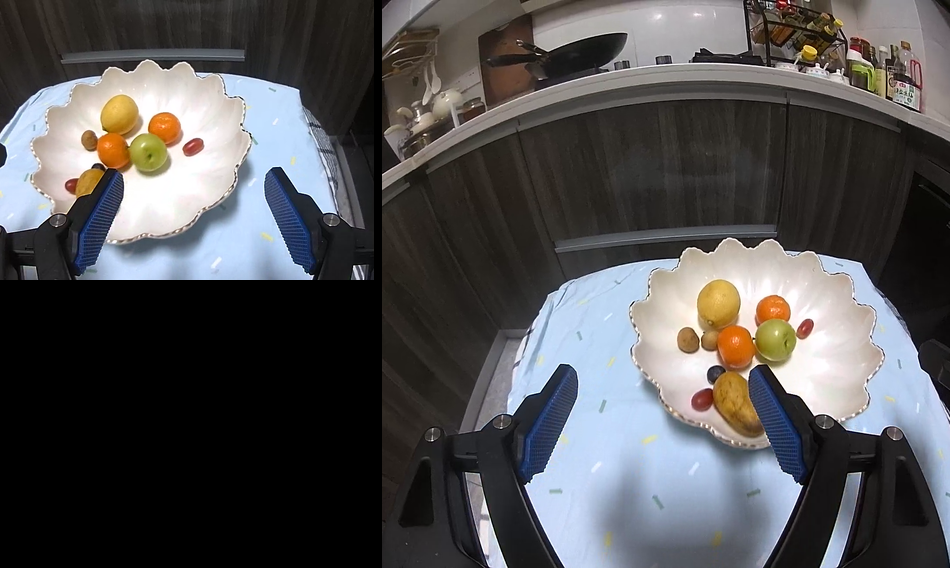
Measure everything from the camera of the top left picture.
gripper aperture needed for the green apple at column 149, row 152? Answer in cm. Number only.
4.5
What's the distance to the green apple at column 149, row 152 from the camera position? Answer in cm. Number only.
28.3
Please identify which of the lemon at column 119, row 114 and the white scalloped bowl at column 191, row 198 is nearest the camera.
white scalloped bowl
Between the green apple at column 149, row 152 and the lemon at column 119, row 114, what's the distance? Answer in cm. Number only.
7.9
